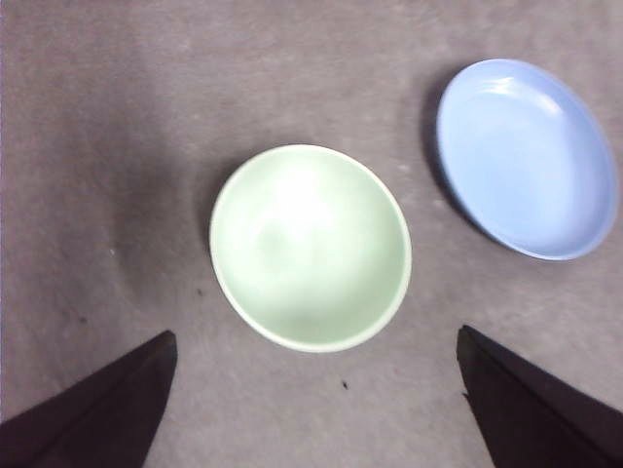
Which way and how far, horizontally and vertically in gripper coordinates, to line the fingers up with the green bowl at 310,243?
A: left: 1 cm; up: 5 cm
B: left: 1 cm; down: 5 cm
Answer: B: left: 1 cm; down: 5 cm
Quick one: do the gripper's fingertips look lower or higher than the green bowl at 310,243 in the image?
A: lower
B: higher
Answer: A: lower
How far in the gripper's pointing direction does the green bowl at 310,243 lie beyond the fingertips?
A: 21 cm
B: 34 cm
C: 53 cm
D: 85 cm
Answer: A: 21 cm
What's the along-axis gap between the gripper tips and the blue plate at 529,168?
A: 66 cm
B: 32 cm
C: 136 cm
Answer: B: 32 cm
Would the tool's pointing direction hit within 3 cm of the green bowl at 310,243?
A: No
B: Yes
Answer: A: No
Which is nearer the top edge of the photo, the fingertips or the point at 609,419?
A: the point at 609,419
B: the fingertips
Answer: B: the fingertips
